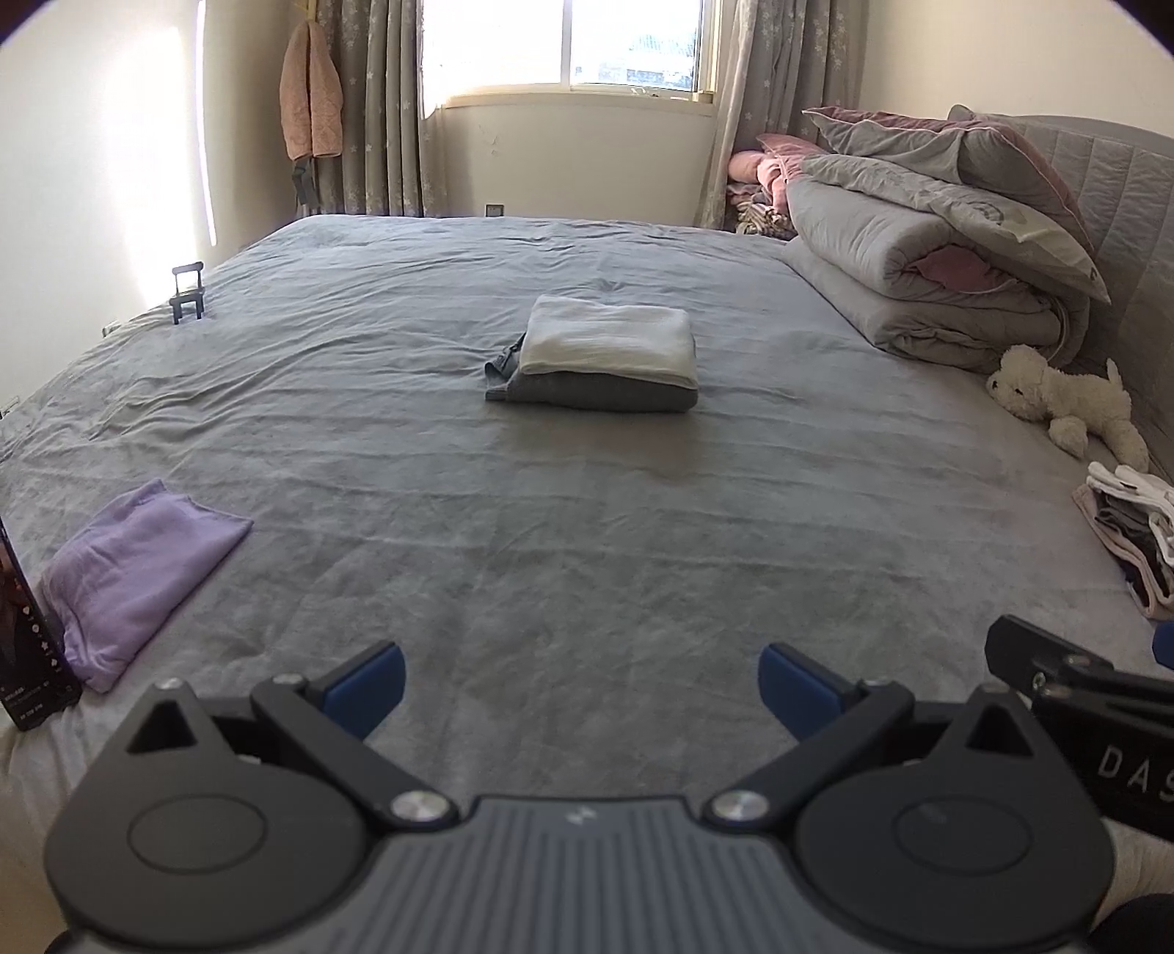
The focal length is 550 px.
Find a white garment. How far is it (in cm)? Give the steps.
Pixel: (646, 343)
Endpoints: (526, 333), (695, 349)
Span in the image = sqrt((695 - 526)^2 + (349 - 333)^2) = 170 px
Actual span ≈ 18.1 cm
Depth = focal length * actual span / span in the image = 550 * 18.1 / 170 = 58.6 cm
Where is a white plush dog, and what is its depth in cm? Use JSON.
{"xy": [1021, 376], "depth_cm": 63.1}
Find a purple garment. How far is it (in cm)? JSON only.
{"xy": [152, 544], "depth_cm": 35.7}
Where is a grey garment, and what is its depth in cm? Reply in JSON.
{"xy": [569, 389], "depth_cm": 55.8}
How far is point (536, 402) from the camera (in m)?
0.573
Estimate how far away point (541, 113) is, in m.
2.046
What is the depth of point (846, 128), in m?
0.928
